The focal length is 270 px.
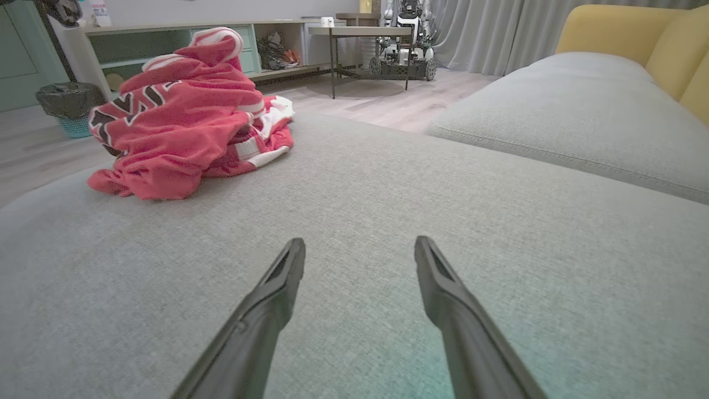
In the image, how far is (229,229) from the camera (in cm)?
20.2

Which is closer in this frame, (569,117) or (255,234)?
(255,234)

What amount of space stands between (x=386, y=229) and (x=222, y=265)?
4.37 inches

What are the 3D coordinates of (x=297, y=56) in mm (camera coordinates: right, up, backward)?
(-503, 1444, -2374)

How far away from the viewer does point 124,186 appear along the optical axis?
0.820ft

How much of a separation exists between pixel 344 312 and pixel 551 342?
100 millimetres

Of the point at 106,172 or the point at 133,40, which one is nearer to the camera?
the point at 106,172

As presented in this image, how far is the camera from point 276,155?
0.940 feet

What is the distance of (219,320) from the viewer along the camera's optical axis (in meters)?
0.146

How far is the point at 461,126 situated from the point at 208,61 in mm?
436

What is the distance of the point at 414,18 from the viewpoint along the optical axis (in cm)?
245.1

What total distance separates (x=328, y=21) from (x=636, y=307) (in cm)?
234.3

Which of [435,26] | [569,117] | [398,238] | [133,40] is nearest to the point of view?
[398,238]

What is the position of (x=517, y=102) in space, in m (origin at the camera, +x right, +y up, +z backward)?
(0.340, 0.250, -0.566)

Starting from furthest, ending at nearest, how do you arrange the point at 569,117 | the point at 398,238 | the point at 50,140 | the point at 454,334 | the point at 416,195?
the point at 50,140, the point at 569,117, the point at 416,195, the point at 398,238, the point at 454,334

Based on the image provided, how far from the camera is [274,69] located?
2.258m

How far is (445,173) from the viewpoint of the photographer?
0.263m

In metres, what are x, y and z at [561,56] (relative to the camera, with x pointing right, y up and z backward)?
(1.223, 0.979, -1.569)

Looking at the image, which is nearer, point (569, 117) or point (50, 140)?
point (569, 117)

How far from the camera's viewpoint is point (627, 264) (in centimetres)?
16.2

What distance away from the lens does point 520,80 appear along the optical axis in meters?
0.785

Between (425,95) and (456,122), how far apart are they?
194.3 cm

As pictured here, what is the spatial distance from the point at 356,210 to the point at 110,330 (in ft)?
0.553
